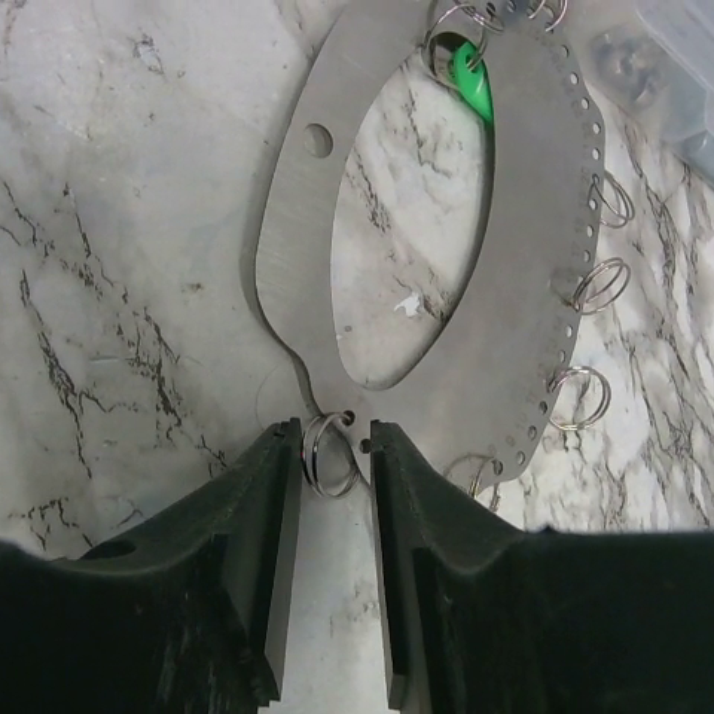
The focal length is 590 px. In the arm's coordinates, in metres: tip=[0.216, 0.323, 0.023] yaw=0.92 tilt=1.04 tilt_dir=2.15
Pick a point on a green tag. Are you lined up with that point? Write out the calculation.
Green tag: at (472, 82)
Spot straight below the gripper: (318, 436)
Gap right in the picture ≈ 0.052 m
Gap up in the picture ≈ 0.110 m
Picture right, in the arm's axes = (cos(yaw), sin(yaw)) = (cos(0.92), sin(0.92)) = (0.606, 0.796)
Picture up, in the arm's axes = (-sin(yaw), cos(yaw)) = (-0.796, 0.606)
Move = gap right × picture right + gap up × picture up = 0.052 × (0.606, 0.796) + 0.110 × (-0.796, 0.606) = (-0.056, 0.108) m
New position = tip + move = (0.216, 0.323) + (-0.056, 0.108) = (0.160, 0.431) m
Length of the move = √((-0.056)² + 0.108²) = 0.122 m
Lined up (within 0.02 m)? 0.122 ≥ 0.02, so no
